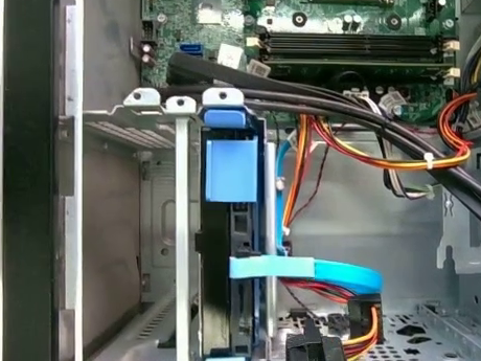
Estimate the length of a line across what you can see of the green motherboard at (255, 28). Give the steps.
Real size: about 24.2 cm
Endpoints: (144, 28), (456, 28)
Size in the image = 456 - 144 = 312 px
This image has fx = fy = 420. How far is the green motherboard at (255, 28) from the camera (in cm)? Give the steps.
Distance from the camera = focal length * real size / size in the image = 420 * 24.2 / 312 = 32.6 cm
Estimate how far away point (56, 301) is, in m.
0.159
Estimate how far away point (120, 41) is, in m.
0.272
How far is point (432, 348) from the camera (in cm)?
25.4
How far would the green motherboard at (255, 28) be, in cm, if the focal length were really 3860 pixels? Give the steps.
Distance from the camera = focal length * real size / size in the image = 3860 * 24.2 / 312 = 299.4 cm
